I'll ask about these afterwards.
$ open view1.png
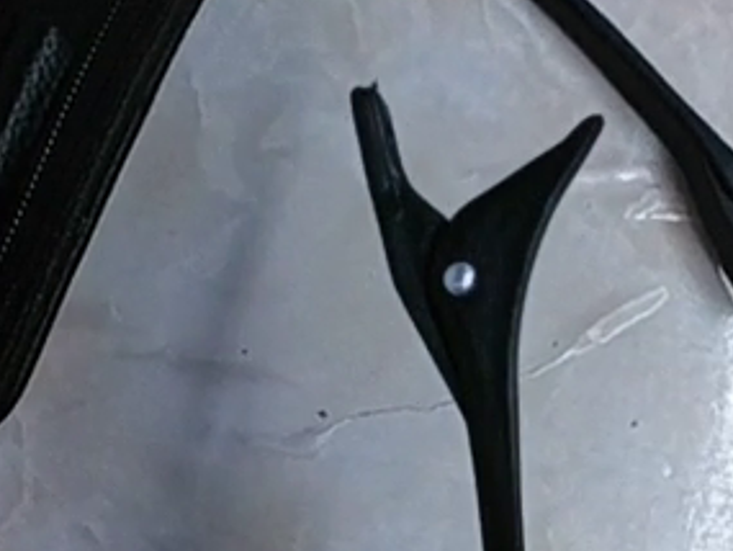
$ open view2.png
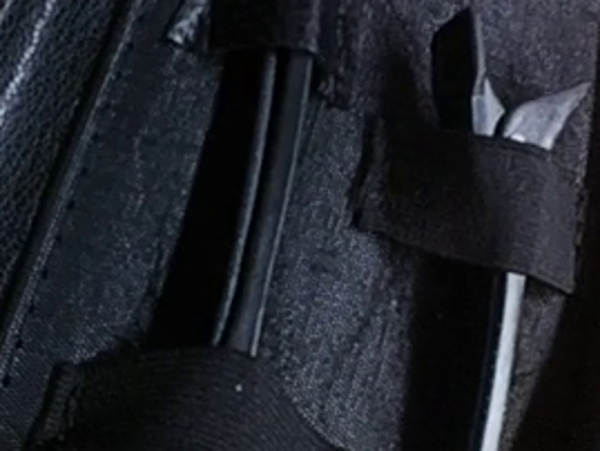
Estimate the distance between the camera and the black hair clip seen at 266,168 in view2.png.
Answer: 11.3 cm.
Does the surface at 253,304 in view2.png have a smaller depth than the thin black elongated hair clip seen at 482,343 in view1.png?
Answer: No.
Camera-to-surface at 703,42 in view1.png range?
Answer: 19.2 cm.
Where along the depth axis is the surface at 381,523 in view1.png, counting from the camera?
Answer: 16.4 cm.
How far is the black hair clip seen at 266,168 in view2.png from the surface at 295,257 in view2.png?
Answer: 1.3 cm.
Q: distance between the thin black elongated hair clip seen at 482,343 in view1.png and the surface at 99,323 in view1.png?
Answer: 10.7 cm.
